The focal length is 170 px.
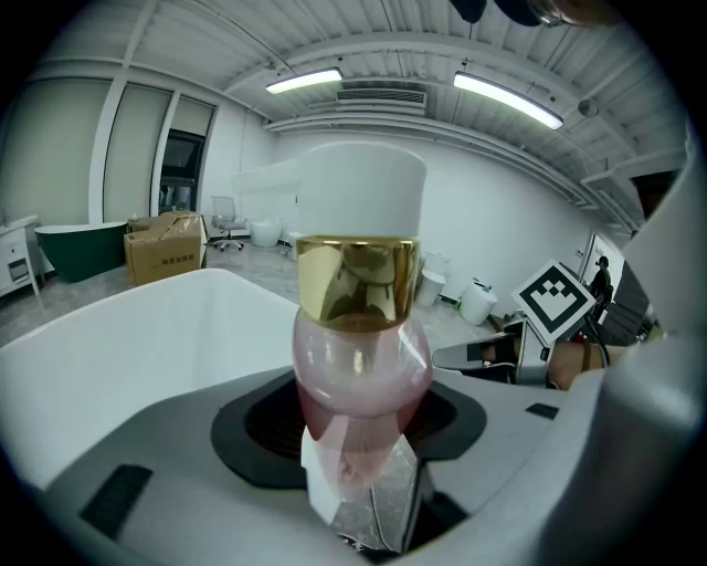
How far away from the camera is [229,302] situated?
0.538 metres

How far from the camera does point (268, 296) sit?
0.500 m

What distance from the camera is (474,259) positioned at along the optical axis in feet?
7.351

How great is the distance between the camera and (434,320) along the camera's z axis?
6.231 ft

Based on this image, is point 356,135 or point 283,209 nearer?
point 356,135

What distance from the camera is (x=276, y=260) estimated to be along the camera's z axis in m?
2.543

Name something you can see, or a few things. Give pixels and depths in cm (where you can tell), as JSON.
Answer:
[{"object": "bathtub", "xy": [145, 333]}, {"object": "bottle", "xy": [361, 366], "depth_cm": 8.0}]

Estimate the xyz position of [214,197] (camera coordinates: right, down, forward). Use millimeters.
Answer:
(-2302, -1485, 2169)

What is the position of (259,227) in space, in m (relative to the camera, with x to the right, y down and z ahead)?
(-1.762, -1.110, 2.879)

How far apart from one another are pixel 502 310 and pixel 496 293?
0.319 m

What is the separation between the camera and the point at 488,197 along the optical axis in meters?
1.906

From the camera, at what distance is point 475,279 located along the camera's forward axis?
7.538 feet

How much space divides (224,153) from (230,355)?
3.713 metres

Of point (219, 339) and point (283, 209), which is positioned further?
point (283, 209)

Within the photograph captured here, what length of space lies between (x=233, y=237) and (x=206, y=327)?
3.425 meters

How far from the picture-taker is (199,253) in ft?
4.708

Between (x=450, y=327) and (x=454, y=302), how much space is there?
0.909 metres

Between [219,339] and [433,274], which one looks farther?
[433,274]
